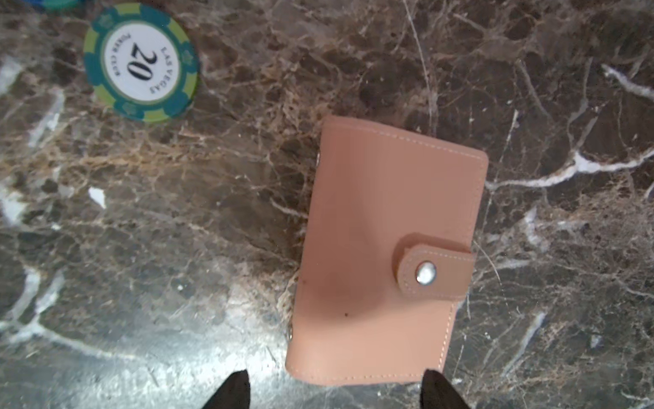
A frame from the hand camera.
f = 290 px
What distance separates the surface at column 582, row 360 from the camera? Roughly 16.7 cm
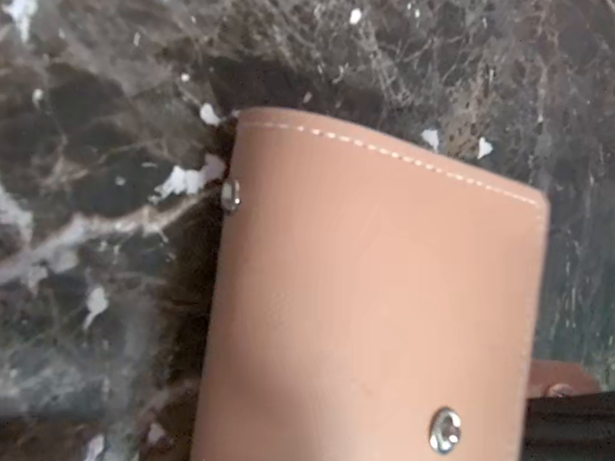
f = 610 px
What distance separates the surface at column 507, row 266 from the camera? Roughly 13.7 cm
